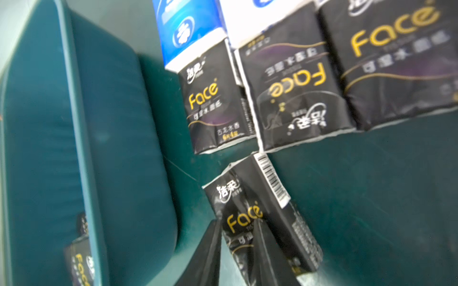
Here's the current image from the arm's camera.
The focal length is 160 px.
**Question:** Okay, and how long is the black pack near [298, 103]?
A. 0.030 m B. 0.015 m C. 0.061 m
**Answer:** C

